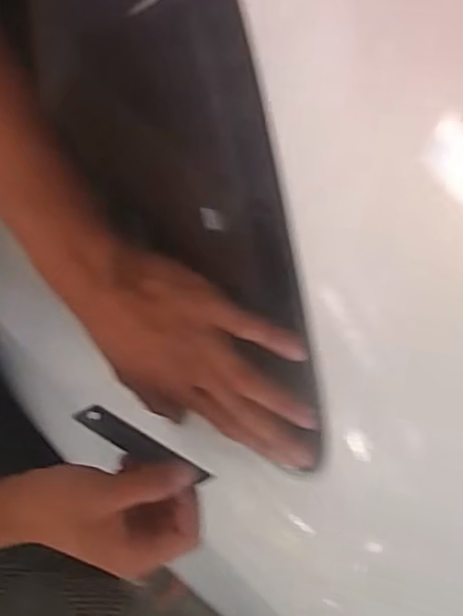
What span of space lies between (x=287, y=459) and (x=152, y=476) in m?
0.089

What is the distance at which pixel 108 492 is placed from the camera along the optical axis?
0.391 meters

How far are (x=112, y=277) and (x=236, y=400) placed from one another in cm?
10.8

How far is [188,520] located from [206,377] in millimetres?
92

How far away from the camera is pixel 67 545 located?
39.3 cm

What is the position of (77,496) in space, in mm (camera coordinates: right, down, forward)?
(-95, 117, 391)

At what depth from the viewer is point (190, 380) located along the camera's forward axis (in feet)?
1.383

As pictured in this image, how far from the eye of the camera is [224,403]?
1.364 ft

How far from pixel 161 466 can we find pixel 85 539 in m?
0.064

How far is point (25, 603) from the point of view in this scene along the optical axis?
1453 millimetres

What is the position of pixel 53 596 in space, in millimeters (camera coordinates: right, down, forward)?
(-418, 680, 1460)

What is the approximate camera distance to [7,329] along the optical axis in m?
0.618

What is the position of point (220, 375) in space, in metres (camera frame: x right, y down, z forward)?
(-0.008, 0.044, 0.408)

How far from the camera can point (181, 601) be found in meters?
1.481

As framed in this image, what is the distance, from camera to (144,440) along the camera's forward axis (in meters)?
0.422

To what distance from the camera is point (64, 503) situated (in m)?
0.389

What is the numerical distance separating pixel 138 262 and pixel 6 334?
0.900ft

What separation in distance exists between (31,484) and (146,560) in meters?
0.087
